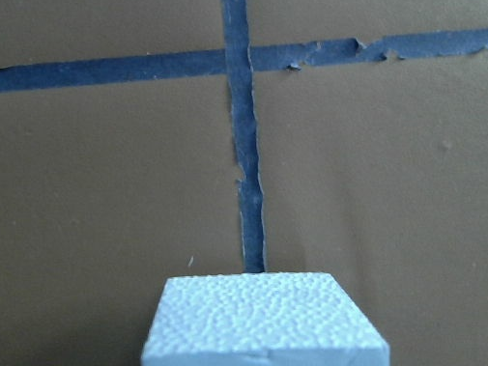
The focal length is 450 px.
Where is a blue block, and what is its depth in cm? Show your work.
Position in the image: (292, 323)
Edge pixels: (153, 323), (370, 323)
Apparent span = 370 - 153 = 217 px
Real span ≈ 5.7 cm
Distance from the camera = focal length * real span / apparent span = 450 * 5.7 / 217 = 11.8 cm
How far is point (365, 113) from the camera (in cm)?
17.7
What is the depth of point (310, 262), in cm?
17.7
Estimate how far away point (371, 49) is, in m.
0.176
